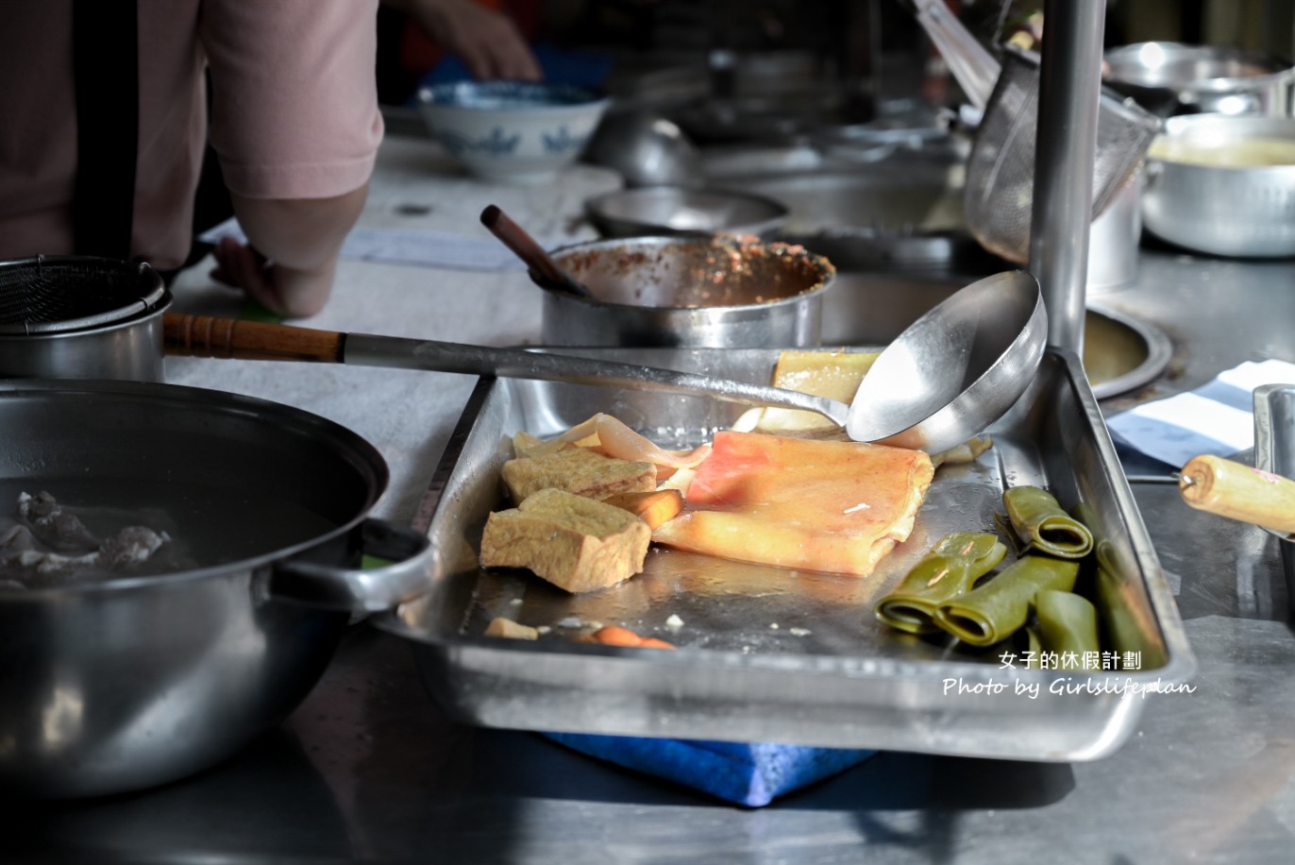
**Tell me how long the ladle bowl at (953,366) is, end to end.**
11.1 centimetres

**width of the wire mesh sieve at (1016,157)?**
12.3 centimetres

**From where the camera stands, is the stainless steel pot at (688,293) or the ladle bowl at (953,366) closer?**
The ladle bowl

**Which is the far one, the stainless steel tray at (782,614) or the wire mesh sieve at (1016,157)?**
The wire mesh sieve

